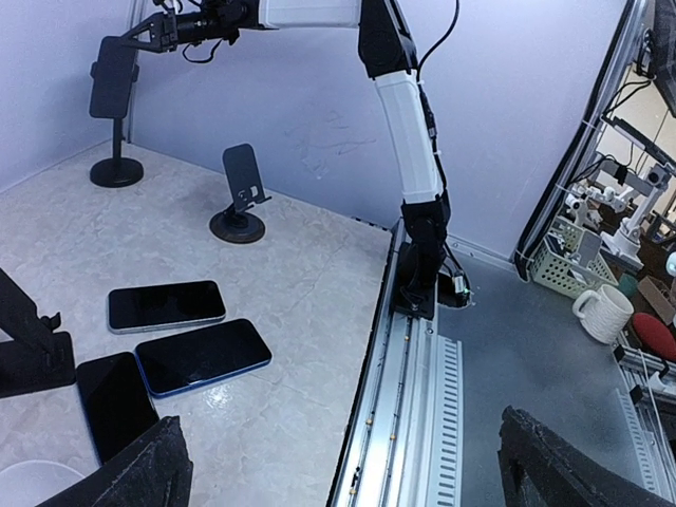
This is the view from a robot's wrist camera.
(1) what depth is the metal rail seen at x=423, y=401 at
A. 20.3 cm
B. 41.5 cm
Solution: B. 41.5 cm
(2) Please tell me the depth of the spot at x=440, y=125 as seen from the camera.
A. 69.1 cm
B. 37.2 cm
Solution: A. 69.1 cm
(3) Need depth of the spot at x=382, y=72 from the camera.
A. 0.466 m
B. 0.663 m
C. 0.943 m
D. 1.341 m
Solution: A. 0.466 m
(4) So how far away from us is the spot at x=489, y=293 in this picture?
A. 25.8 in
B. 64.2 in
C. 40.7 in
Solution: A. 25.8 in
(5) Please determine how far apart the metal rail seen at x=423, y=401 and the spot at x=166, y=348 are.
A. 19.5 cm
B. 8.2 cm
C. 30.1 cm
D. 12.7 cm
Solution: C. 30.1 cm
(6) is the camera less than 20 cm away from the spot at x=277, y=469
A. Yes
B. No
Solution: B. No
